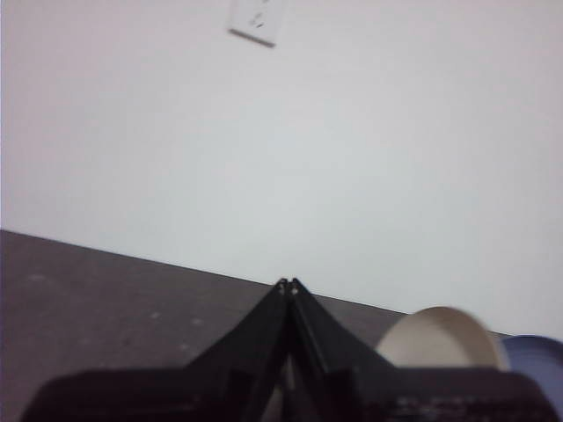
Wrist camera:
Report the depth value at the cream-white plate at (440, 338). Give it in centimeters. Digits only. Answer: 52.1
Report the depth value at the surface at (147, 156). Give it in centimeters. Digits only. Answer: 74.2
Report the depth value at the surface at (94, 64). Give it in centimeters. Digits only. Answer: 68.8
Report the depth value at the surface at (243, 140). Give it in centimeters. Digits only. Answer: 76.5
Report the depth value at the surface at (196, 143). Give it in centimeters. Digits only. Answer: 75.1
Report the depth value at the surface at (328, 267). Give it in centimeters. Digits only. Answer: 87.0
